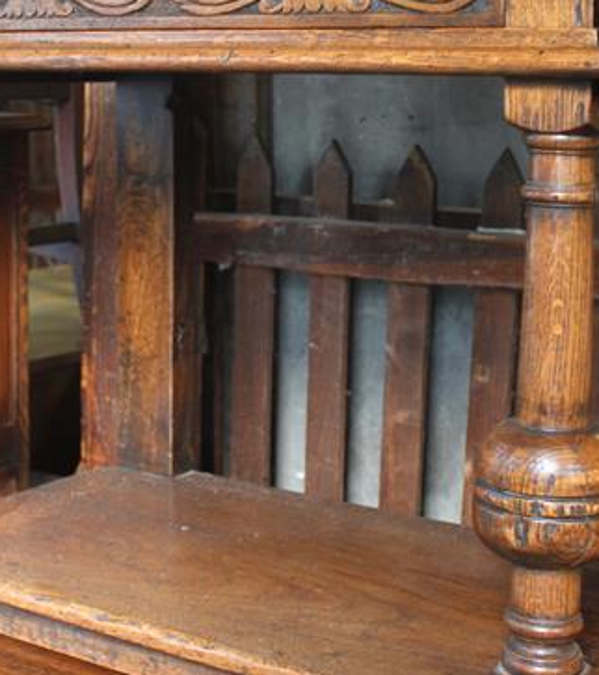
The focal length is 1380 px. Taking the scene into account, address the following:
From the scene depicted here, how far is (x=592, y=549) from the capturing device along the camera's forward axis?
3.41ft

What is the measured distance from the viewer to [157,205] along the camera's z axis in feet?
5.72

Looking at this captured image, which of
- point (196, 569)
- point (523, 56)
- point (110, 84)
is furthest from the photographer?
point (110, 84)

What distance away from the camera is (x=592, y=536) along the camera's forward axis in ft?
3.38

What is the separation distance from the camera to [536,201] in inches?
40.5

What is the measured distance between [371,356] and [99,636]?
2.17 feet

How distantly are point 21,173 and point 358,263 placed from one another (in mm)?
487

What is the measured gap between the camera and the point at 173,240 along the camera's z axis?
1.74 metres

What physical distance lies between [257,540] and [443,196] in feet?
1.75

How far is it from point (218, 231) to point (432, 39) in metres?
0.90

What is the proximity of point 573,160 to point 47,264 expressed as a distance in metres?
4.26

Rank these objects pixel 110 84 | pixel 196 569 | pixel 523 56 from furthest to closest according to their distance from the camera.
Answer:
1. pixel 110 84
2. pixel 196 569
3. pixel 523 56

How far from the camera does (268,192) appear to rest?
1.88 meters

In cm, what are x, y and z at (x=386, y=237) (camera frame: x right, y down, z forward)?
(11, -13, 176)

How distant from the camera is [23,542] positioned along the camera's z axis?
155 centimetres

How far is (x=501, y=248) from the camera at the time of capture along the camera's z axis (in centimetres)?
167

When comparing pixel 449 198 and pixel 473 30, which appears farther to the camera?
pixel 449 198

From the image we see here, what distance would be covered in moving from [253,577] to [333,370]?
46cm

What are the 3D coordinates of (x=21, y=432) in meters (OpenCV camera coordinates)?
(-0.40, 0.13, 1.98)

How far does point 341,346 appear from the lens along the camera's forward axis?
1.84m

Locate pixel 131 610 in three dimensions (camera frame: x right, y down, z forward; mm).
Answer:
(-163, 264, 1349)

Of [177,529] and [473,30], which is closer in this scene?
[473,30]
